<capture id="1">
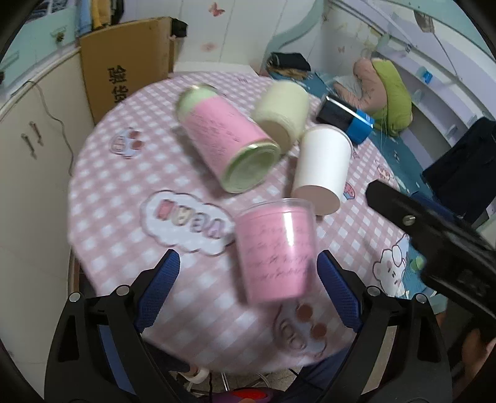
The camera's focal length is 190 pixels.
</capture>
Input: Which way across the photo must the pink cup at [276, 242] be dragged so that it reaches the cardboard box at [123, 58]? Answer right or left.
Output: Left
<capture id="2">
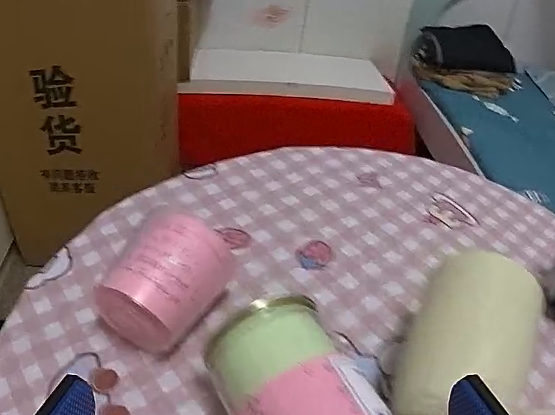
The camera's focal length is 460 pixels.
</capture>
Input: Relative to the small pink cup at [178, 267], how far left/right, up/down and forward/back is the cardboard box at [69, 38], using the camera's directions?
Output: 350 millimetres left; 432 millimetres up; 531 millimetres forward
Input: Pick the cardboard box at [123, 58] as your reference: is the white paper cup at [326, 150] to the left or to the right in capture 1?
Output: Right
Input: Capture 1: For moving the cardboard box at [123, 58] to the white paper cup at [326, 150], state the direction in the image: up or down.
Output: Down
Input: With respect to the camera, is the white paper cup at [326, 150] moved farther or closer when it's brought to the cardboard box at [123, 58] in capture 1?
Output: Farther
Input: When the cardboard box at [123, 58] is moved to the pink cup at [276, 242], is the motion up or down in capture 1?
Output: Down
